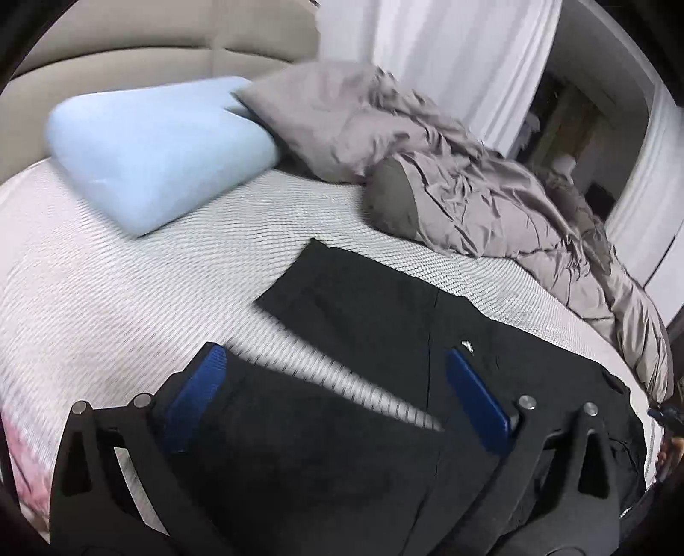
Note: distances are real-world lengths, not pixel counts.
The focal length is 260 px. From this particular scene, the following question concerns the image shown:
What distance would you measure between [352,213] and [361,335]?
0.33 meters

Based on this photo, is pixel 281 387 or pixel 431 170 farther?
pixel 431 170

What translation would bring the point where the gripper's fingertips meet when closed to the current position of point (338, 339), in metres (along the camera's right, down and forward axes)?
(0.004, 0.039, 0.147)

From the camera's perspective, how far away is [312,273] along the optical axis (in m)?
0.34

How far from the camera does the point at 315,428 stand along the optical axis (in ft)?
0.65

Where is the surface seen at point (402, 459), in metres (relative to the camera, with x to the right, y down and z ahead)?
(0.062, 0.172, 0.192)

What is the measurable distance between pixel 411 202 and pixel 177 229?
446 millimetres

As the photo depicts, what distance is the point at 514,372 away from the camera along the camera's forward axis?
32.8 cm

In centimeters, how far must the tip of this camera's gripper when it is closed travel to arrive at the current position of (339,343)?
15.1

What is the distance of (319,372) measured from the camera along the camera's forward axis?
0.801ft

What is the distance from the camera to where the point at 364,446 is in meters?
0.19

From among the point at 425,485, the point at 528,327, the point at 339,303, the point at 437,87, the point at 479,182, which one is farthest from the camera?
the point at 437,87

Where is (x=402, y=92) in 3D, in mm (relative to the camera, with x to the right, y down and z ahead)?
(212, -570, 685)

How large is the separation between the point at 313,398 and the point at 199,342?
0.395 feet

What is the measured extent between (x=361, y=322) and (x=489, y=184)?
687 mm

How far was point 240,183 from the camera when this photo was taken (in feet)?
1.56

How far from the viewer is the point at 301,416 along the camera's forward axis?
20.2cm

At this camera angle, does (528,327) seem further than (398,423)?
Yes

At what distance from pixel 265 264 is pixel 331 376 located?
6.81 inches

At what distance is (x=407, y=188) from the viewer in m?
0.54

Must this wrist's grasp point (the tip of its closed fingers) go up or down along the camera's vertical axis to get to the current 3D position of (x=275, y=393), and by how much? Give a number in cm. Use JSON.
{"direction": "down", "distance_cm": 7.4}

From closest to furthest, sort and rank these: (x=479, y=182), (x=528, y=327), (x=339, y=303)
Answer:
(x=339, y=303)
(x=528, y=327)
(x=479, y=182)

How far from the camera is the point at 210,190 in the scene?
1.277ft

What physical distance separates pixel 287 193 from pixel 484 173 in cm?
66.1

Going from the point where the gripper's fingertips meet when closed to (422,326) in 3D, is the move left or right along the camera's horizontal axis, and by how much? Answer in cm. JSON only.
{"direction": "right", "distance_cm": 11.6}

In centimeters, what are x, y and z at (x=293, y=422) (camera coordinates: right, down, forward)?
(-3.6, 12.8, 19.5)
